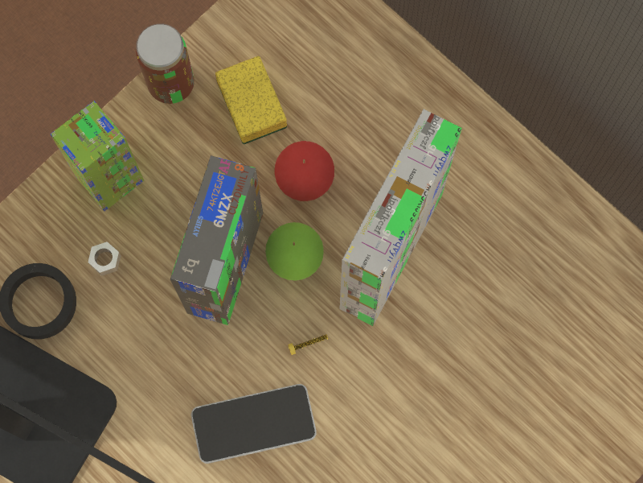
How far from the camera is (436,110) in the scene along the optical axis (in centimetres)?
192.6

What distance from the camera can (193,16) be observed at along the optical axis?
8.975 feet

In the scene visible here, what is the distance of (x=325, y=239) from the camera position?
187.9 cm

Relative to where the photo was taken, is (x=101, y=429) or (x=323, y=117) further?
(x=323, y=117)

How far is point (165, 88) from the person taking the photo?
186.7cm

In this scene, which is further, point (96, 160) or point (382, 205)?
point (96, 160)

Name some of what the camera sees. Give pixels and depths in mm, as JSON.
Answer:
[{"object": "jar", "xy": [165, 63], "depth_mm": 1796}, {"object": "box", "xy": [219, 240], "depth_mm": 1661}]

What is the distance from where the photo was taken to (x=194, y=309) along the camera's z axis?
180.3 cm

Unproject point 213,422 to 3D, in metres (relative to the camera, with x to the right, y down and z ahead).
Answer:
(-0.145, 0.242, 1.807)

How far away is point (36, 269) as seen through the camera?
1.84 meters

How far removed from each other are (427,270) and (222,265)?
34.4 cm

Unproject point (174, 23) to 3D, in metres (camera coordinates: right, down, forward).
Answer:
(-0.299, -0.441, 2.732)

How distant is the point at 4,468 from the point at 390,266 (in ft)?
1.98

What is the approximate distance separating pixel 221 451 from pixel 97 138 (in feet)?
1.46

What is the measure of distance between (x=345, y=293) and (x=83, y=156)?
37.7 cm

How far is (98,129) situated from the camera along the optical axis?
172.3 cm

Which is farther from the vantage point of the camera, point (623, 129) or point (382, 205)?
point (623, 129)

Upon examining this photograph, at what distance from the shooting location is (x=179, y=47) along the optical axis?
180.2 cm
